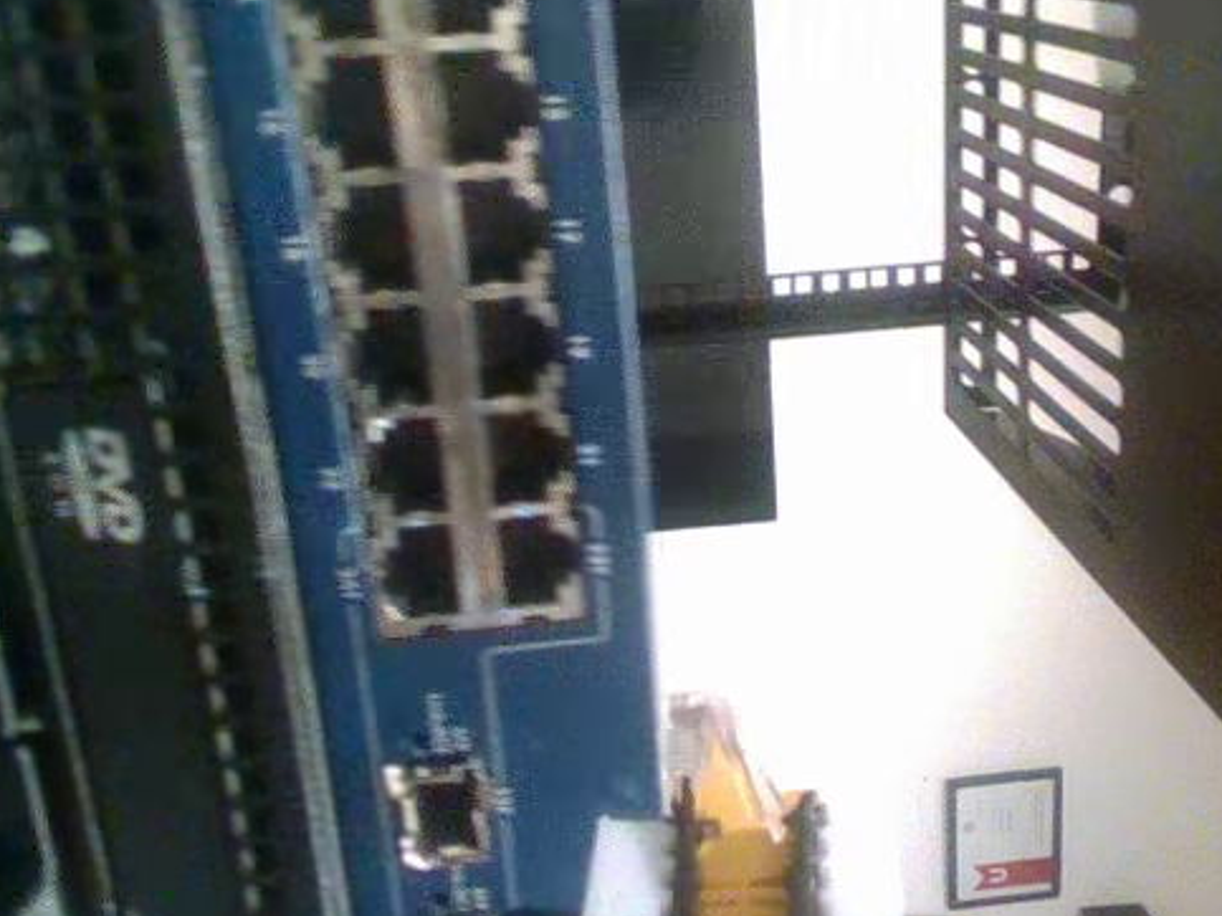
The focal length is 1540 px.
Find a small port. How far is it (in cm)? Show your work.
Location: (492, 107)
Edge pixels: (483, 54), (496, 160)
Span in the image = √((496 - 483)² + (160 - 54)²) = 107 px
Real span ≈ 1.2 cm
Distance from the camera = focal length × real span / span in the image = 1540 × 1.2 / 107 = 17.3 cm
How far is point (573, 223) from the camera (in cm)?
18.5
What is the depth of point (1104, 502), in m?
0.485
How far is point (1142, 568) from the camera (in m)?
0.456
